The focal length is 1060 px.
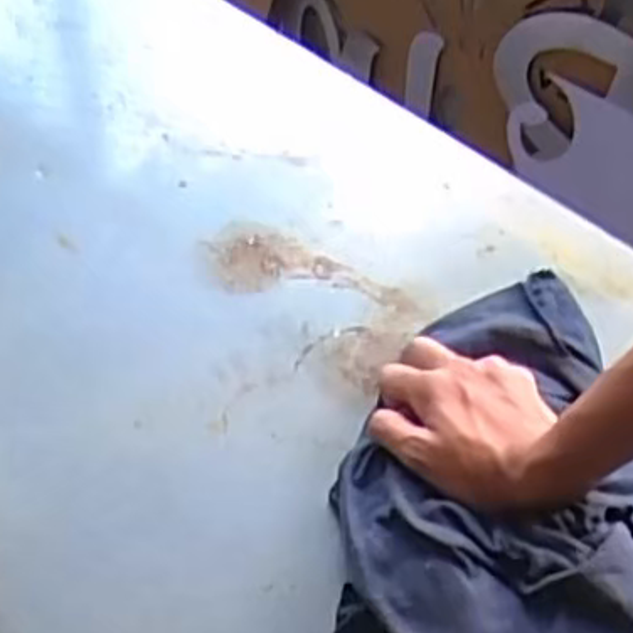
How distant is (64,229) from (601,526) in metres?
0.417

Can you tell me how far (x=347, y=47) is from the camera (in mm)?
1714

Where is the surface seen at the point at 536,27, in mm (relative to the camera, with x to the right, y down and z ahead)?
(310, -408, 1453)

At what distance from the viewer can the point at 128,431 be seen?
2.164ft

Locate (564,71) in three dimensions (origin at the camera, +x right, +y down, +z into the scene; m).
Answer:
(0.352, -0.347, 1.457)

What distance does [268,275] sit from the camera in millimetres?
721

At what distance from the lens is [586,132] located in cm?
148.7

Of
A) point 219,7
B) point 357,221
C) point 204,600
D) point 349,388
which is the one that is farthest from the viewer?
point 219,7

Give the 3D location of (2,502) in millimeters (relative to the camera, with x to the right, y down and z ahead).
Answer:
(-179, 106, 639)

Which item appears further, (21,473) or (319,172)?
(319,172)

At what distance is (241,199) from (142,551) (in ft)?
0.856

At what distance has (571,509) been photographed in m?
0.567

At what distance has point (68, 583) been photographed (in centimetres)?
60.6

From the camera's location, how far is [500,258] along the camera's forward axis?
2.377 ft

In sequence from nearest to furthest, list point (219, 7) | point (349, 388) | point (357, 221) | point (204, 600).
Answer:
point (204, 600) → point (349, 388) → point (357, 221) → point (219, 7)

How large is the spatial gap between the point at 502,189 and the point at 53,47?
1.280ft

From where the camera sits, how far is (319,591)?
1.948ft

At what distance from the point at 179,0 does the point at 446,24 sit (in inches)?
29.04

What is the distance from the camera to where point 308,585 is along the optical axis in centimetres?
59.6

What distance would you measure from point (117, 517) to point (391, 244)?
0.257 metres

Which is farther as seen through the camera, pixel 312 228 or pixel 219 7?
pixel 219 7

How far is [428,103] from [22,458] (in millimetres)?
1108

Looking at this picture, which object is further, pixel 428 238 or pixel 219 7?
pixel 219 7
